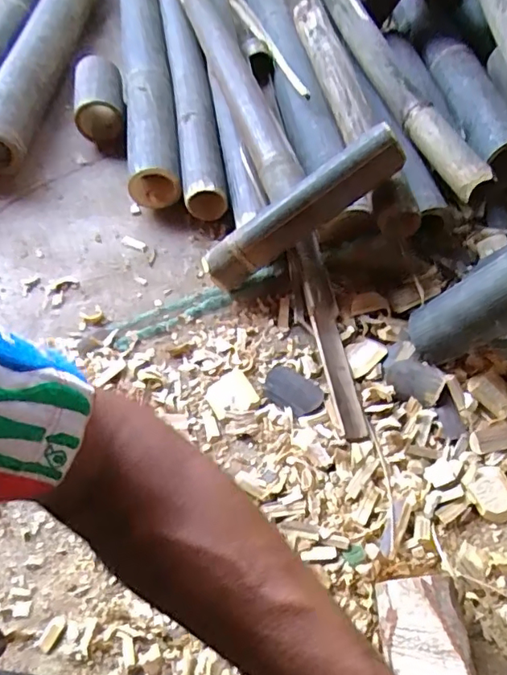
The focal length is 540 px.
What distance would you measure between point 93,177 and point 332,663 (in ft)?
2.51

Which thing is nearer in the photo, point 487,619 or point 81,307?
point 487,619

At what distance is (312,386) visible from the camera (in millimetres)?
608

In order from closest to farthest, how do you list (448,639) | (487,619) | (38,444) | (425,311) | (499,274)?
(38,444)
(448,639)
(487,619)
(499,274)
(425,311)

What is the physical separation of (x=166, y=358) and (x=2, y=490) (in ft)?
1.33

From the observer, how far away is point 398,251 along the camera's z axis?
64.3 cm

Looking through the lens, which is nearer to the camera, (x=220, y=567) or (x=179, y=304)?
(x=220, y=567)

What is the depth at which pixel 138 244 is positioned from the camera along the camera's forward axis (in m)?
0.75

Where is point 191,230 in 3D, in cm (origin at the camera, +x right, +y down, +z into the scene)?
(-8.3, -14.9, 77.2)

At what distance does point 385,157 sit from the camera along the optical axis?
0.58 metres

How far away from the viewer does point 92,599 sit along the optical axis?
19.96 inches

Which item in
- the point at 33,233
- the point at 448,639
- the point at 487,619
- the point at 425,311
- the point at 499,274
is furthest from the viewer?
the point at 33,233

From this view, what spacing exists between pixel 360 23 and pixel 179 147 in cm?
32.7

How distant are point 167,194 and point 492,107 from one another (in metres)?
0.46

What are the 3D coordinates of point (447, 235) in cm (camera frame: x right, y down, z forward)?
(25.2, -13.2, 68.7)

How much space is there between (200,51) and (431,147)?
0.41m

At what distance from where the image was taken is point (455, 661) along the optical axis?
1.342ft

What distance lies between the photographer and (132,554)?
0.928 feet

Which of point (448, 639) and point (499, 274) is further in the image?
point (499, 274)

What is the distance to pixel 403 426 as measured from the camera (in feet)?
1.86

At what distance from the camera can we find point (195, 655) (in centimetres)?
47.0

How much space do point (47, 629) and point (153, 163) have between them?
0.56 m

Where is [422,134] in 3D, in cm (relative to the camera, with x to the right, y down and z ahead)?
(21.9, -26.0, 68.7)
